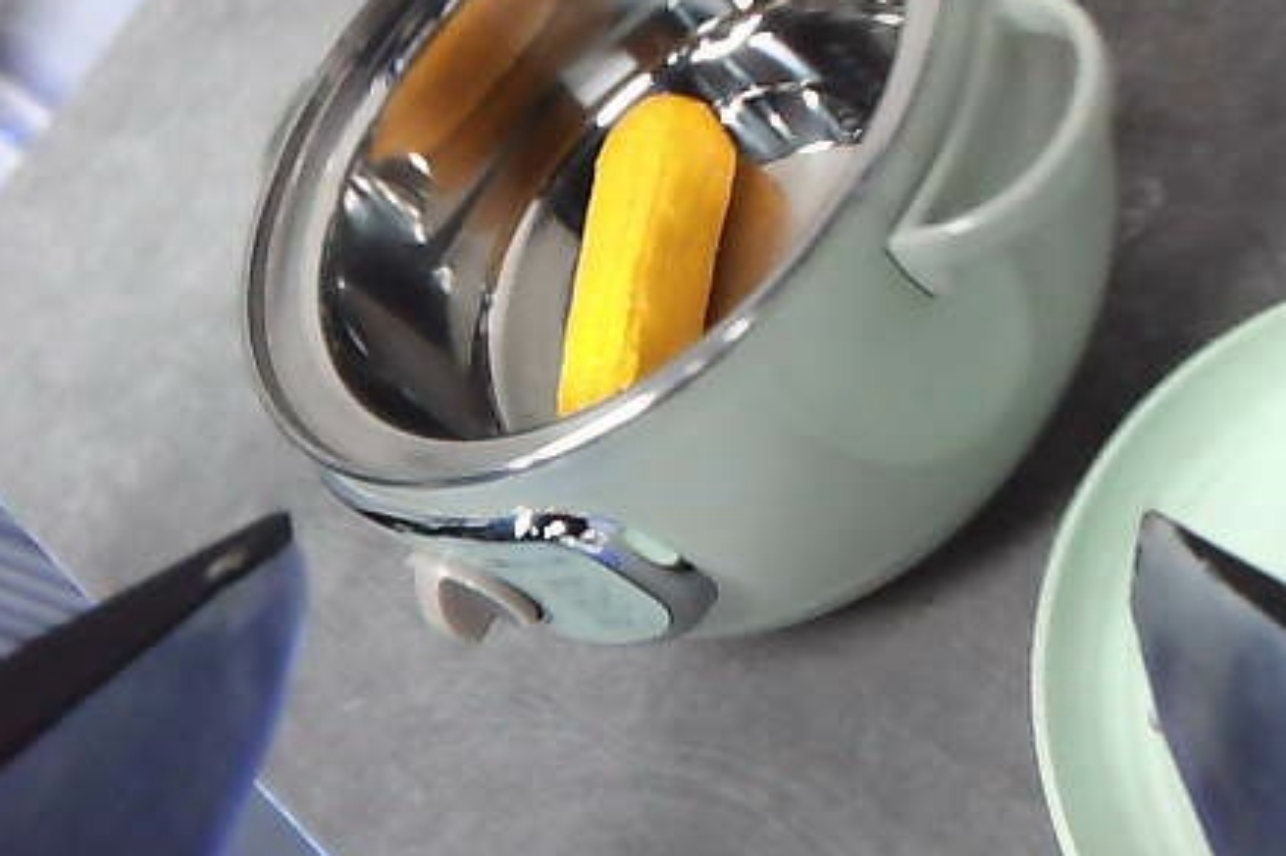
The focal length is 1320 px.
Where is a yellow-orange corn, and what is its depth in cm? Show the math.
Pixel: (645, 254)
Endpoints: (581, 246), (714, 273)
Apparent span = √((714 - 581)² + (273 - 246)²) = 136 px
True span ≈ 4.1 cm
Depth = focal length × true span / apparent span = 1320 × 4.1 / 136 = 39.8 cm
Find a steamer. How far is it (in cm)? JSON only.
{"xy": [757, 386], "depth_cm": 29.7}
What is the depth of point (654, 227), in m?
0.396
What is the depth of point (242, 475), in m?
0.597
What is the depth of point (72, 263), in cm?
79.9
